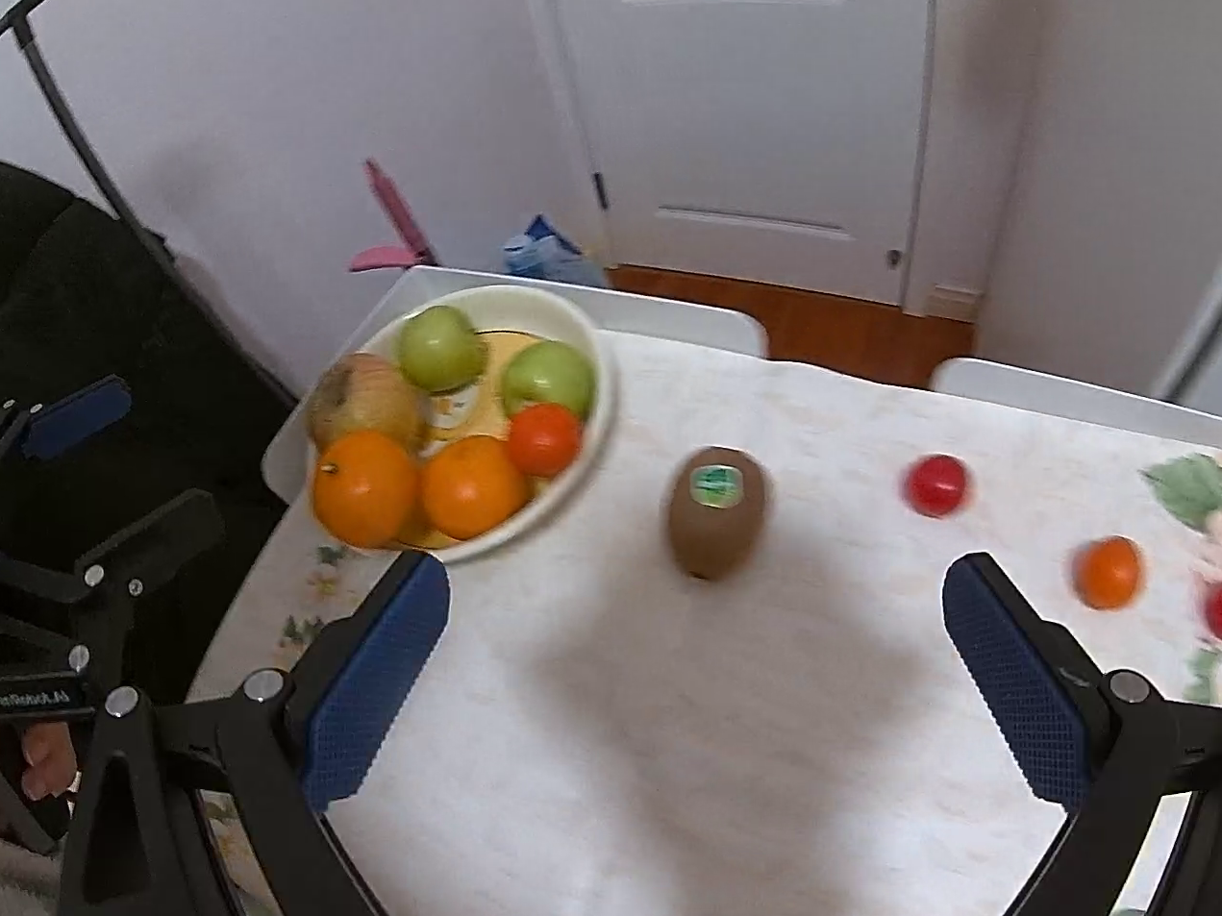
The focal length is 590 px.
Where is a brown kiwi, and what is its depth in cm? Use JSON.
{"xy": [717, 512], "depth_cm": 25.7}
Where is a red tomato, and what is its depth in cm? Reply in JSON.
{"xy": [936, 483], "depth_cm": 26.4}
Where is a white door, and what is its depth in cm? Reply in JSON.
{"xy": [738, 23], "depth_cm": 95.0}
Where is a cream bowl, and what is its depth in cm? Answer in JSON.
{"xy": [599, 420], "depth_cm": 29.9}
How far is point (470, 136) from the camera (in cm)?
100.2
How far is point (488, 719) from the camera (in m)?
0.236
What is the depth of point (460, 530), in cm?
26.3
